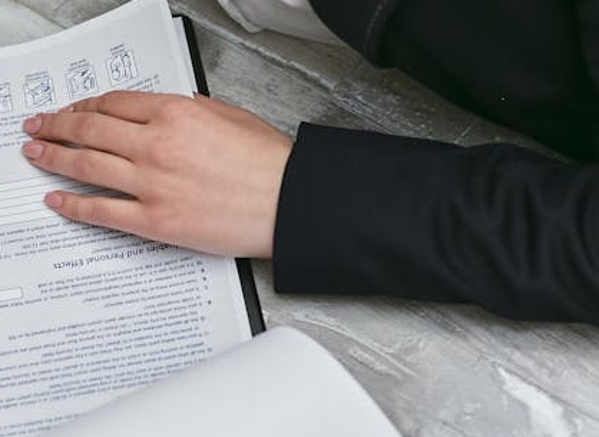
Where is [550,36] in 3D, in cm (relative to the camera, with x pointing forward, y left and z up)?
(95, -16, 12)

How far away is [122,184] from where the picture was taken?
37.8 inches

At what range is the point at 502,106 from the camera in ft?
3.34

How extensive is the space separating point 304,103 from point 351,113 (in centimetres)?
3

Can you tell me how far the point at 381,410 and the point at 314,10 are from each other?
29cm

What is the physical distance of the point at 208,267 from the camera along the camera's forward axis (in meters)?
0.97

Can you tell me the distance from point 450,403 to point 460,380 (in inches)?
0.7

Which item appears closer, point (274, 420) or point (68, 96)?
point (274, 420)

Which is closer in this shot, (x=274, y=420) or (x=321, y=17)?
(x=274, y=420)

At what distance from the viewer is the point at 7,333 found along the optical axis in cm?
93

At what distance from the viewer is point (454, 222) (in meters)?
0.95

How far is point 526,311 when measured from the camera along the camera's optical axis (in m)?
0.94

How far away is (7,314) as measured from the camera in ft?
3.06

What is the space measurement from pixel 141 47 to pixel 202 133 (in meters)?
0.11

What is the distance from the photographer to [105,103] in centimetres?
99

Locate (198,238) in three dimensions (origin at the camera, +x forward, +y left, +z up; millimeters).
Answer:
(953, 66, -13)

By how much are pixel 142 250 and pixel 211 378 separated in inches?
5.7

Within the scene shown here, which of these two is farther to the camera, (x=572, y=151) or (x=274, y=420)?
(x=572, y=151)

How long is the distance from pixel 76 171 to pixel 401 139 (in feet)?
0.72

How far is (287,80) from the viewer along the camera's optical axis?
41.5 inches

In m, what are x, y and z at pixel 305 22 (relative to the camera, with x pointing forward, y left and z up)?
(1.05, 0.00, 0.14)
